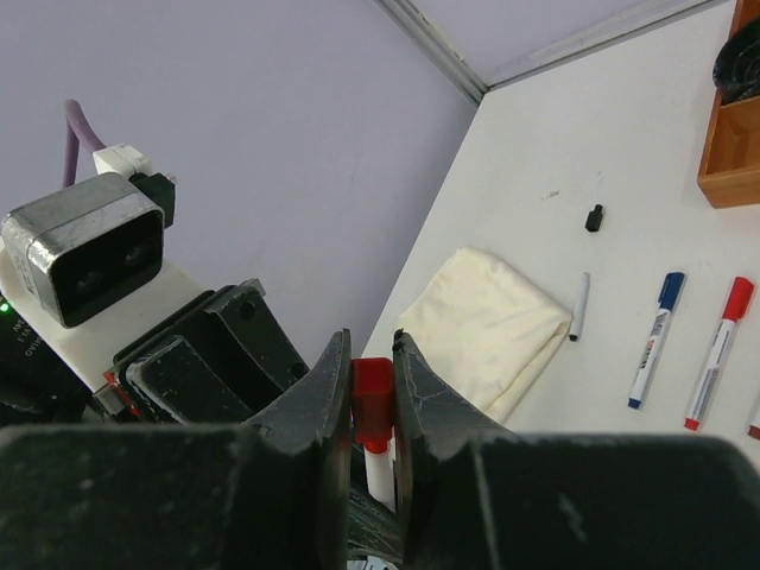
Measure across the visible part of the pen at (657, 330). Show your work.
Physical size ≈ 13.9 cm
Endpoints: (632, 408), (676, 272)
Size in the image = sqrt((676 - 632)^2 + (408 - 272)^2) = 143 px
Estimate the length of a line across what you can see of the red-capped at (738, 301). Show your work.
Physical size ≈ 3.9 cm
Endpoints: (732, 320), (746, 278)
Size in the image = sqrt((746 - 732)^2 + (320 - 278)^2) = 44 px
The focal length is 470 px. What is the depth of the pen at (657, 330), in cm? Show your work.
Distance = focal length * physical size / size in the image = 470 * 13.9 / 143 = 45.7 cm
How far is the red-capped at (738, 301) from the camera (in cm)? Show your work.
Distance = focal length * physical size / size in the image = 470 * 3.9 / 44 = 41.7 cm
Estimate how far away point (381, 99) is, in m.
0.85
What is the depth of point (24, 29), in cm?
56.8
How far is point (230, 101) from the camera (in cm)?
70.6
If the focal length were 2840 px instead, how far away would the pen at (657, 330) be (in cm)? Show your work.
Distance = focal length * physical size / size in the image = 2840 * 13.9 / 143 = 276.1 cm
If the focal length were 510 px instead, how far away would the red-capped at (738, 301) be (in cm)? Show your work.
Distance = focal length * physical size / size in the image = 510 * 3.9 / 44 = 45.2 cm
